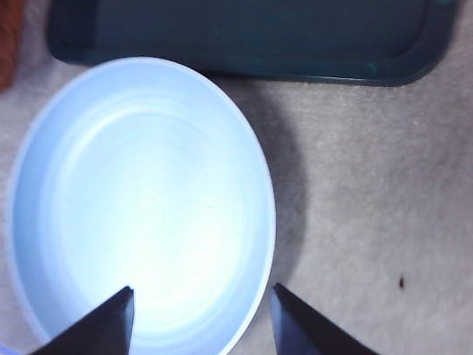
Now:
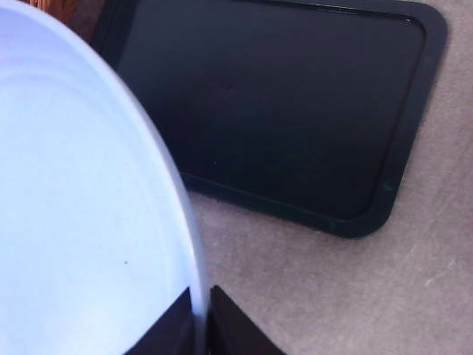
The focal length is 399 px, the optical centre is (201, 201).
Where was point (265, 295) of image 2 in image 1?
[297, 180]
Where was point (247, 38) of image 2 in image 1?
out of view
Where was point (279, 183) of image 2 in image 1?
[299, 35]
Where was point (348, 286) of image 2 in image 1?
[403, 147]
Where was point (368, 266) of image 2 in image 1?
[429, 115]
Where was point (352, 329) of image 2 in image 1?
[414, 200]
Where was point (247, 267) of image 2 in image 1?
[270, 151]
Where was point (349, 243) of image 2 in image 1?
[399, 91]
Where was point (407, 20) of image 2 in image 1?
out of view
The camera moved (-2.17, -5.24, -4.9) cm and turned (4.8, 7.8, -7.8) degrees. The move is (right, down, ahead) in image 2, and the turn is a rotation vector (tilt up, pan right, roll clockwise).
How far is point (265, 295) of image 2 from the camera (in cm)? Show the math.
In image 1: (297, 180)
Lens distortion: small
Corrected for the turn = (297, 180) rotated by (-4.8, -7.8, 7.8) degrees = (241, 223)
Disparity in y = 223 - 295 = -72 px
Pixels from centre = 223 - 201 = 22 px
Depth = (focal length · move down - pixels from centre · move ahead) / disparity = (399 · (-5.24) - 22 · (-4.9)) / (-72) = (-2090.76 - (-107.8)) / (-72) = -1982.96 / (-72) = 27.5 cm
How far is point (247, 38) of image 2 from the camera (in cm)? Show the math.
In image 1: out of view, so can't triangulate
Depth ≈ 30.4 cm
